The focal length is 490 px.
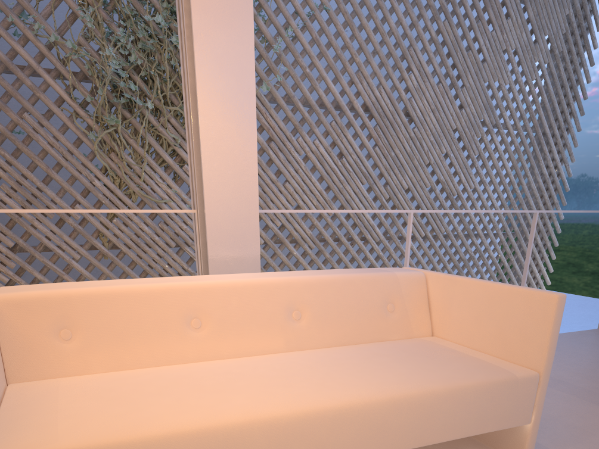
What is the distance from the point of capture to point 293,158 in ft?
10.9

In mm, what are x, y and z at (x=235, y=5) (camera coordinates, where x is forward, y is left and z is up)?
(1430, 149, 474)

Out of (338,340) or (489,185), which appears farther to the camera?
(489,185)

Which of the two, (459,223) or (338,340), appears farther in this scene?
(459,223)

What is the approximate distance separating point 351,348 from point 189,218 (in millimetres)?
2158

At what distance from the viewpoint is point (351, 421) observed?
738 mm

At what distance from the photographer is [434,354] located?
994 millimetres

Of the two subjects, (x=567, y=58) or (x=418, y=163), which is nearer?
(x=418, y=163)

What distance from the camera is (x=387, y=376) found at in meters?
0.84

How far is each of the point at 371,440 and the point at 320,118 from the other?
2812mm

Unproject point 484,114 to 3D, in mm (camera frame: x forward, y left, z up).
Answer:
(4088, -1329, 727)

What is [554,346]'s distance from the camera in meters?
0.91

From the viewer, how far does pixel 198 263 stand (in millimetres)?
1529

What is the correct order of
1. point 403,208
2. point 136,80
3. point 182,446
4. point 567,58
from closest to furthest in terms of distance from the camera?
1. point 182,446
2. point 136,80
3. point 403,208
4. point 567,58

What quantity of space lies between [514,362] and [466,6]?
3411 mm

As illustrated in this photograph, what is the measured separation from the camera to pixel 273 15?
3238 mm

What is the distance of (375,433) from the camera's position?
0.76 meters

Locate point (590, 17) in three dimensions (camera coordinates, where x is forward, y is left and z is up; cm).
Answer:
(455, -218, 143)

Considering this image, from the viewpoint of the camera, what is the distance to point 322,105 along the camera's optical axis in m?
3.54

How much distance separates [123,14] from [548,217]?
353 cm

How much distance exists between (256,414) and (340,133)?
9.55 ft

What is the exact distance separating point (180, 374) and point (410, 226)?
1.12 metres

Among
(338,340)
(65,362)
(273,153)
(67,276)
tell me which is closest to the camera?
(65,362)
